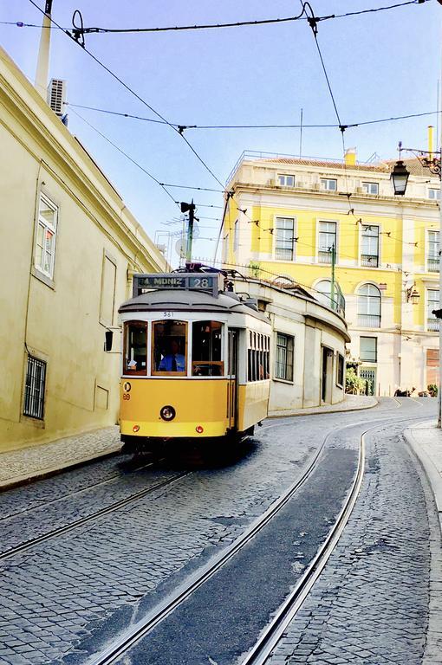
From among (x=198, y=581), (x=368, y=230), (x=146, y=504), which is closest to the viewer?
(x=198, y=581)

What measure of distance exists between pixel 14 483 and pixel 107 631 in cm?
547

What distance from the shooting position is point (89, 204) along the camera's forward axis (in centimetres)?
1806

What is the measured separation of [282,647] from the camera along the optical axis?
4.68 meters

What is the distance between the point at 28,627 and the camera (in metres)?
4.88

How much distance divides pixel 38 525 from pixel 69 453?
5.70 metres

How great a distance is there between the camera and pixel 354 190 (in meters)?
46.4

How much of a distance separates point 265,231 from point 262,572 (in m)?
40.1

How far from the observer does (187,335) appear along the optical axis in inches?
471

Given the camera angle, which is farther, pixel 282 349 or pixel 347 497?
pixel 282 349

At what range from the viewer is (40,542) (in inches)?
280

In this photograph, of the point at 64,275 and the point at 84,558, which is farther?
the point at 64,275

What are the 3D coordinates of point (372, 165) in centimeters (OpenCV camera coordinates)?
(986, -1088, 4925)

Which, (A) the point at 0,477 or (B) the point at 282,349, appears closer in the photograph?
(A) the point at 0,477

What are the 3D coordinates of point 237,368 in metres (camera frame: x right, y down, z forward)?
(0.28, 0.60, 12.67)

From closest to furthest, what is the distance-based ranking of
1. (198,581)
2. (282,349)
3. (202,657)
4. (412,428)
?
(202,657) → (198,581) → (412,428) → (282,349)

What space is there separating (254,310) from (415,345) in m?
33.4

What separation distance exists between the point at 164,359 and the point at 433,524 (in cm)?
517

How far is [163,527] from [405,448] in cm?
914

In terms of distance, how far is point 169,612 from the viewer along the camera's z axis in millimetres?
5250

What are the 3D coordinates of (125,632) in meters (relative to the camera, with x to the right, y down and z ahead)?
(-0.61, 1.91, 4.82)

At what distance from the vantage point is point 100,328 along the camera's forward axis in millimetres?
19406

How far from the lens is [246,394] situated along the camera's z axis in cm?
1306
